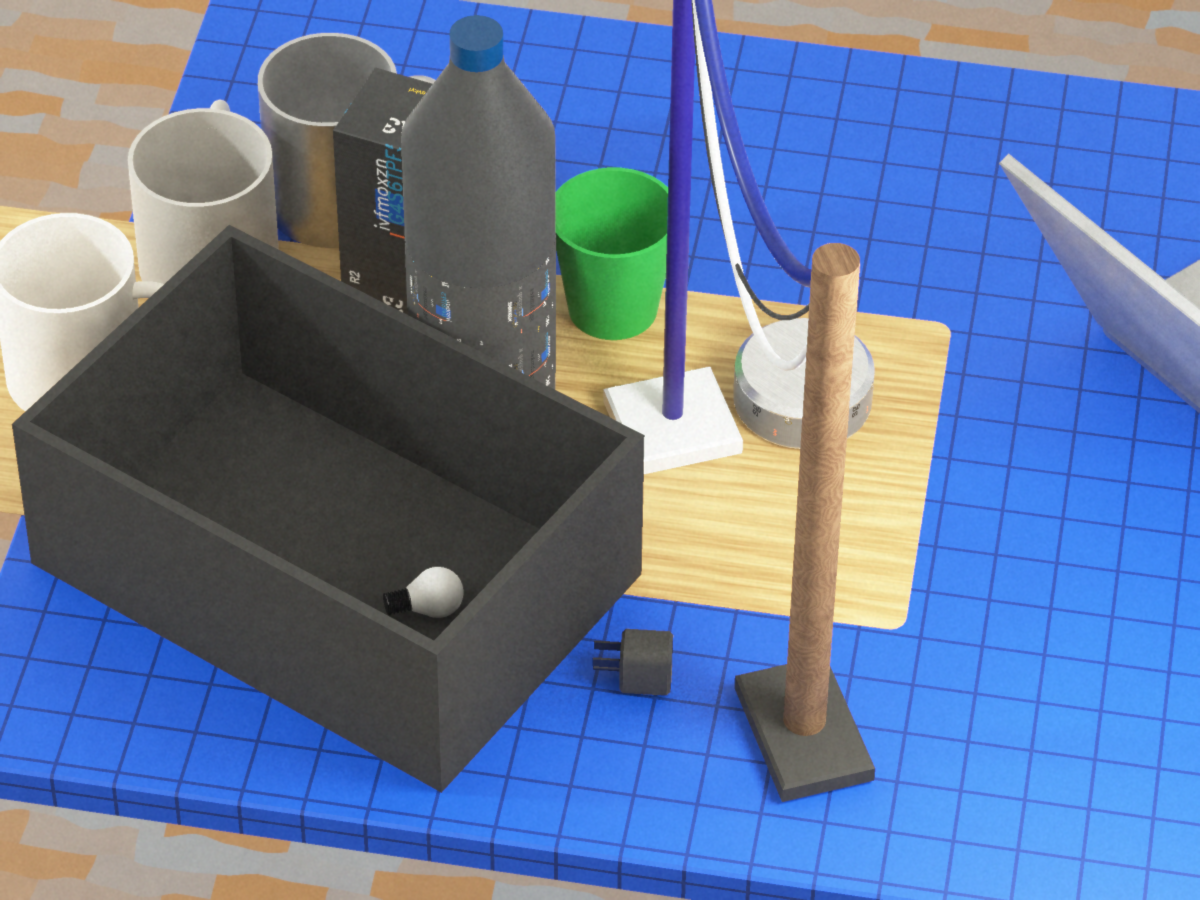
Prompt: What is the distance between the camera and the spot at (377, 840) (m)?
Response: Roughly 2.33 m.

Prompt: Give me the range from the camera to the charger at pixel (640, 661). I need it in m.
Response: 2.36 m.

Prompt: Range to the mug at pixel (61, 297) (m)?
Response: Maybe 2.56 m.

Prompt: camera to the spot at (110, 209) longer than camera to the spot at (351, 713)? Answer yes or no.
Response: Yes.

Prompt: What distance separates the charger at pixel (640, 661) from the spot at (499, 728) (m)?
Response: roughly 0.09 m

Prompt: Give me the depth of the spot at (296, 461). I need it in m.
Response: Maybe 2.50 m.

